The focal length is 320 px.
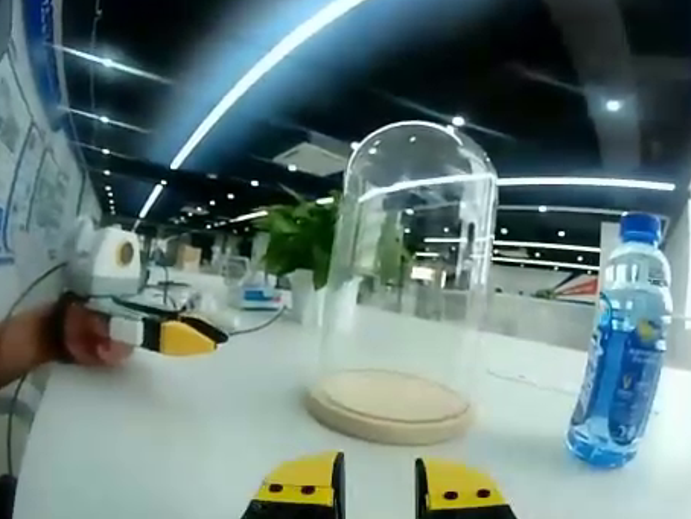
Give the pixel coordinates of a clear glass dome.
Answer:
(417, 254)

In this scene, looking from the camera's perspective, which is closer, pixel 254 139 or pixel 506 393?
pixel 506 393

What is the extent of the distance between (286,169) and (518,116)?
3399mm

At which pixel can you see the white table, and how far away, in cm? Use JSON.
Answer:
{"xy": [157, 475], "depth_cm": 12.6}

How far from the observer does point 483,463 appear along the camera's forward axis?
182mm

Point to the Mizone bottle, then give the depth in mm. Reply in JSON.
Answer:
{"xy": [618, 341], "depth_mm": 167}

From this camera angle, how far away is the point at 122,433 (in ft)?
0.513

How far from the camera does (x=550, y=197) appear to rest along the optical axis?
12.704ft

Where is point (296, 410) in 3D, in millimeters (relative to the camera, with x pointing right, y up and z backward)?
(-46, -131, -260)

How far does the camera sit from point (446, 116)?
3062mm

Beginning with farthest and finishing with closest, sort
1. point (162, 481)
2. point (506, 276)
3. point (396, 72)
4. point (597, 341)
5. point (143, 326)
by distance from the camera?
point (506, 276), point (396, 72), point (143, 326), point (597, 341), point (162, 481)

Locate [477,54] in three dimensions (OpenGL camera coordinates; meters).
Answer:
(1.017, 1.764, -2.132)

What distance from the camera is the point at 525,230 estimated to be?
4.502 m

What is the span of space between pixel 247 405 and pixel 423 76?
306.8cm

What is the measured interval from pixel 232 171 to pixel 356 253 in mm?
5434

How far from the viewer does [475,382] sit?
0.402 meters

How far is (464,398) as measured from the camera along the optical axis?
26.8cm

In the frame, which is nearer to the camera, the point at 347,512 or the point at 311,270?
the point at 347,512

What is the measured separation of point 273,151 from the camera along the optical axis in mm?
4399

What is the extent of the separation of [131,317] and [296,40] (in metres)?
2.528
